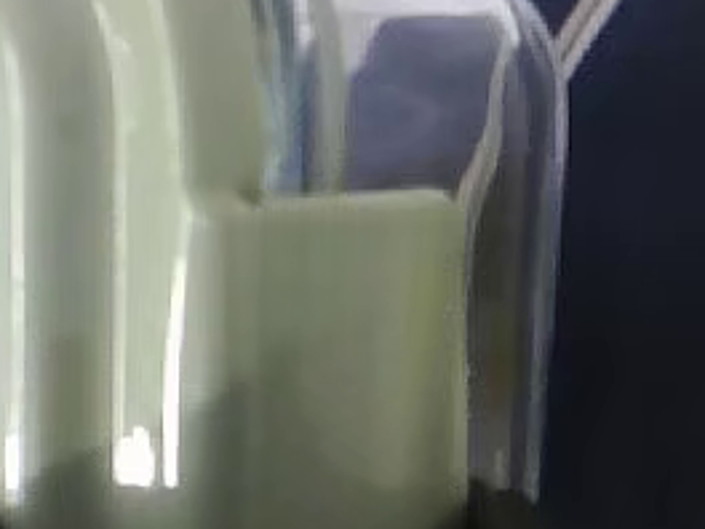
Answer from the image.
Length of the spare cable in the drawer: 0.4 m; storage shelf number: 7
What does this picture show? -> It shows a blurry close-up of a shiny pale green ridged object next to a clear, curved piece, against a dark background.
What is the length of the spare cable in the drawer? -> The spare cable in the drawer is 0.4 m long.
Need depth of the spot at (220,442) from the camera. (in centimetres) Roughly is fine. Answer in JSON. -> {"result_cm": 9}
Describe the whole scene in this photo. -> A glossy pale green object with rounded vertical ridges fills the left and middle of this blurry close-up, with bright reflections along its ridges. Beside it on the right is a clear, see-through part with a curved edge. The background at the far right is very dark blue, almost black.
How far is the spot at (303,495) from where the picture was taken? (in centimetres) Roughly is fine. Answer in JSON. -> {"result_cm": 9}
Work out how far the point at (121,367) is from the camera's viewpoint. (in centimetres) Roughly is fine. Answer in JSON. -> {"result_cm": 10}
